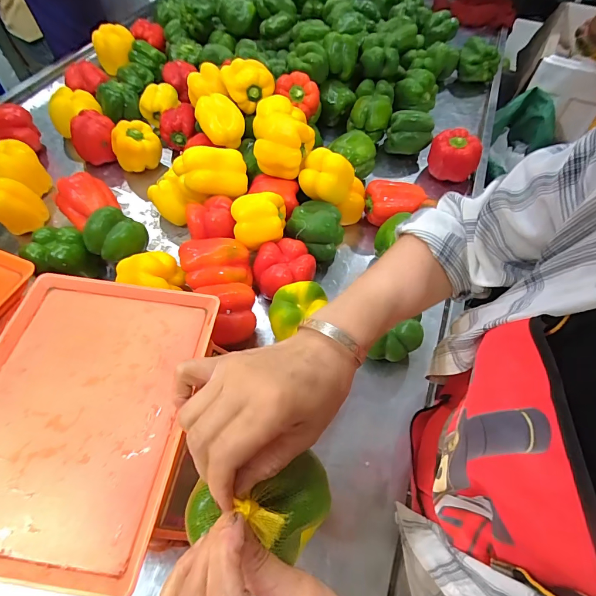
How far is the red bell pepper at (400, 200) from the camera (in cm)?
65.5
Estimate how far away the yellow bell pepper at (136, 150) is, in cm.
71.1
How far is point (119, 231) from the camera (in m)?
0.548
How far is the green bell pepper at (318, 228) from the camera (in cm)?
61.1
